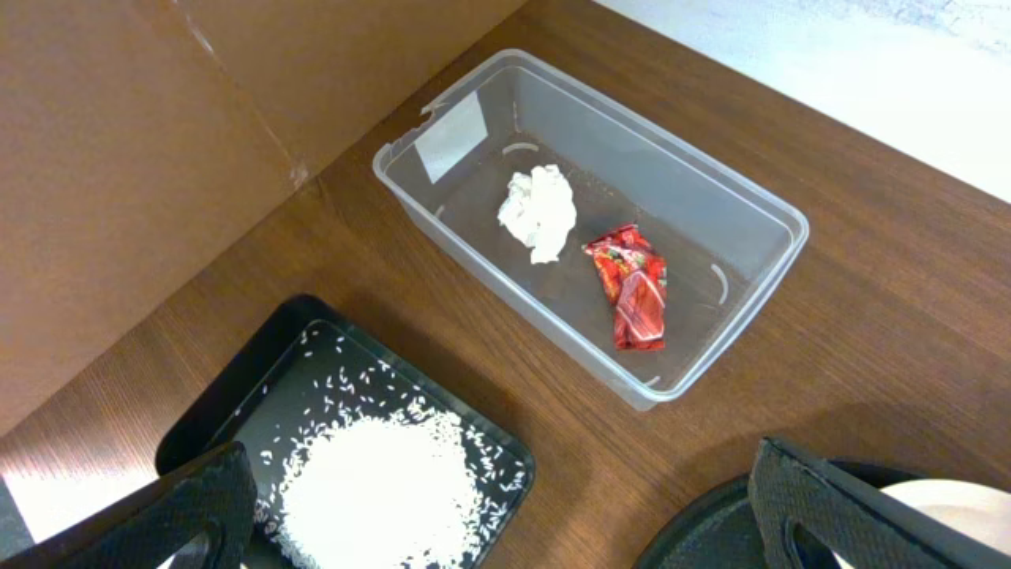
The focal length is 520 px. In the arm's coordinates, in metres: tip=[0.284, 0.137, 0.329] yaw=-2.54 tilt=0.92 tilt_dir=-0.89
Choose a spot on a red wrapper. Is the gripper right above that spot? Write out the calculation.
Red wrapper: at (629, 263)
Going straight down, the gripper lands at: (551, 523)
Error right in the picture ~ 0.074 m
Error up in the picture ~ 0.204 m
Picture right, in the arm's axes = (cos(yaw), sin(yaw)) = (cos(-2.54), sin(-2.54)) = (-0.824, -0.566)
Picture up, in the arm's axes = (-sin(yaw), cos(yaw)) = (0.566, -0.824)
Move = error right * picture right + error up * picture up = 0.074 * (-0.824, -0.566) + 0.204 * (0.566, -0.824) = (0.054, -0.210) m
New position = tip + move = (0.284, 0.137) + (0.054, -0.210) = (0.338, -0.073) m
Distance to move = sqrt(0.054**2 + (-0.210)**2) = 0.217 m
Lined up (within 0.02 m)? 0.217 >= 0.02, so no
